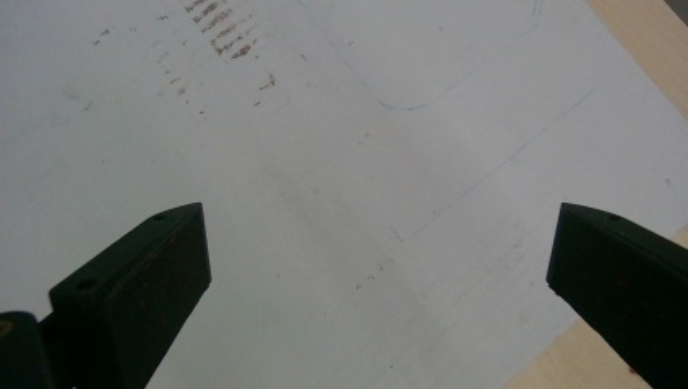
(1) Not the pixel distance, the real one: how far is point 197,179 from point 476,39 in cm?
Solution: 24.5
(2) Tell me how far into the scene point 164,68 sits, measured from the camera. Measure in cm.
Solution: 26.6
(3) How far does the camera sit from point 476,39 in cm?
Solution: 28.6
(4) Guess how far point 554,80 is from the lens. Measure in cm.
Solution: 28.5
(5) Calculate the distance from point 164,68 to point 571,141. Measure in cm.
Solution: 32.1
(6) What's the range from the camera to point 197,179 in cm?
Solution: 25.5
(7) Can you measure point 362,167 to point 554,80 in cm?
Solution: 17.4
